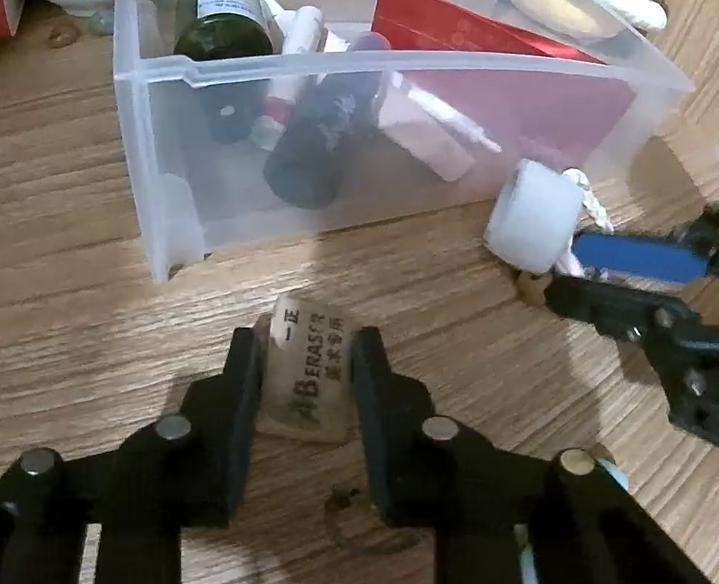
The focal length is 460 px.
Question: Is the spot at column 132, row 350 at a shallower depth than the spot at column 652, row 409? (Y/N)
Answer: Y

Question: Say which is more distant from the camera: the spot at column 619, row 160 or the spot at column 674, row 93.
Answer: The spot at column 619, row 160 is further away.

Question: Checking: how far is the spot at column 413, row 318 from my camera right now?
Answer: 6.0 inches from the camera.

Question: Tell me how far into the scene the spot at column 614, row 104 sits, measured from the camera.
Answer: I'd say 6.2 inches.

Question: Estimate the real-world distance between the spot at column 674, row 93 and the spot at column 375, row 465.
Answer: Roughly 8.4 inches.

